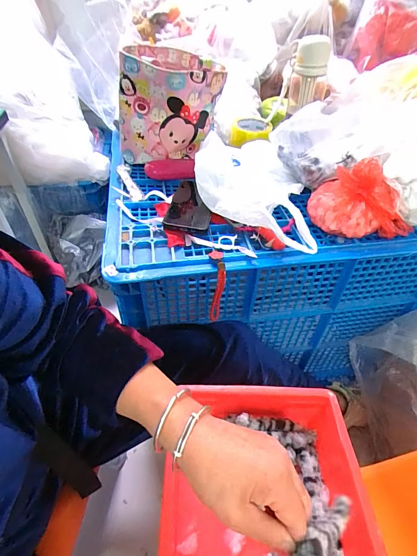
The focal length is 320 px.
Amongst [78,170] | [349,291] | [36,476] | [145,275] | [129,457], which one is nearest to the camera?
[36,476]

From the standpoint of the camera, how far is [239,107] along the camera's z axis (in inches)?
31.62

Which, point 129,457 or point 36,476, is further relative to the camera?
point 129,457

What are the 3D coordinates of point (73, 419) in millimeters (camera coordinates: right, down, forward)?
(-168, 177, 403)

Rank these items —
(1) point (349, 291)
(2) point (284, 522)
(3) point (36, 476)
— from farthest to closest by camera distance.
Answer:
(1) point (349, 291) > (3) point (36, 476) > (2) point (284, 522)

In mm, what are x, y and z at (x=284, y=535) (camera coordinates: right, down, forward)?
(62, 210, 263)

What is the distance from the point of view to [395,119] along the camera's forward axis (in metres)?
0.56

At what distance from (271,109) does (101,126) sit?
0.60 meters

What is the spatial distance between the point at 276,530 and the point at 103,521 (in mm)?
605

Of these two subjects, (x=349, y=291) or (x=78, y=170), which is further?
(x=78, y=170)

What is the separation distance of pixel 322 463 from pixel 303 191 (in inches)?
18.84

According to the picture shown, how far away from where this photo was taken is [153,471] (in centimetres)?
76.1

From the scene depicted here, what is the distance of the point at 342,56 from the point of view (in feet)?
3.19

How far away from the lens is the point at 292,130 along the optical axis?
1.817 ft

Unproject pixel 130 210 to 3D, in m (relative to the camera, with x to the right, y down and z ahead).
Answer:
(-0.147, -0.127, 0.607)

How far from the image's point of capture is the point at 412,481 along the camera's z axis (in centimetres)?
41.3

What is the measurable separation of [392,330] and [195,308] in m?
0.40

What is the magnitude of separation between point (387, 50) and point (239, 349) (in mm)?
969

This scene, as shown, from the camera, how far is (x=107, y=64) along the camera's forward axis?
74.0 centimetres

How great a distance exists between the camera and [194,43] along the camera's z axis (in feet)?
2.72

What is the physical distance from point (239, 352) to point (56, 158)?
720 millimetres

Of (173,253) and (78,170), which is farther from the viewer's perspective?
(78,170)

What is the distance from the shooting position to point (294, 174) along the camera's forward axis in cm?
63.2
